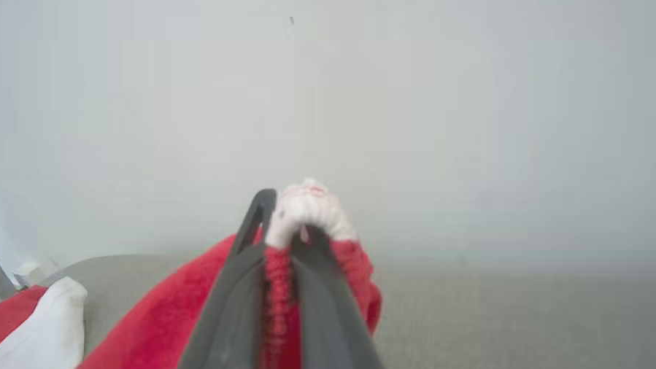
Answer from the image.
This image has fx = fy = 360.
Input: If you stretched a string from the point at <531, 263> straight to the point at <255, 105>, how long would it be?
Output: Somewhere around 0.377 m.
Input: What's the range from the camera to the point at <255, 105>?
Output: It's 0.451 m away.
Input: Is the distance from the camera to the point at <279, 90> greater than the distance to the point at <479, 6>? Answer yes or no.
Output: Yes.
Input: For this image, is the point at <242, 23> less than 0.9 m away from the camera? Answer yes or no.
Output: Yes.
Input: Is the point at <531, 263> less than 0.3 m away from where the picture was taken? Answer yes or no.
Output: No.
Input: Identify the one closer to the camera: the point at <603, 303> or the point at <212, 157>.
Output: Pretty sure it's the point at <603, 303>.
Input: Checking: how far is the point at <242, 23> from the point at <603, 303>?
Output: Roughly 0.426 m.
